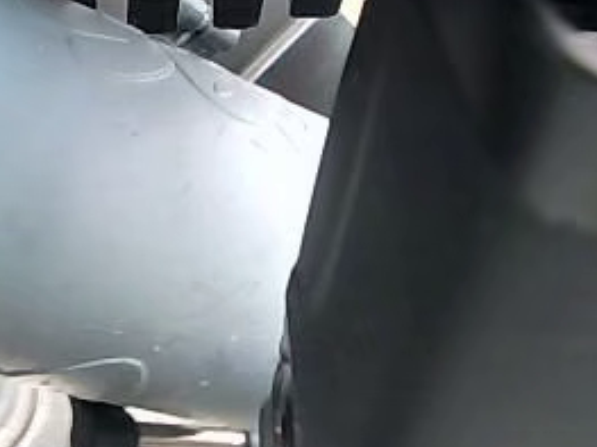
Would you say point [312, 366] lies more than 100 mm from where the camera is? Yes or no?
no

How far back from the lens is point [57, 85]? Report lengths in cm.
8.8 cm

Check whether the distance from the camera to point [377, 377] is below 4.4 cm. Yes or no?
no

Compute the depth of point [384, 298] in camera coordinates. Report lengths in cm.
6.1 cm

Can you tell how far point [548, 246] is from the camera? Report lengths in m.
0.051 m

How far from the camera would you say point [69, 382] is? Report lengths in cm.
10.7 cm

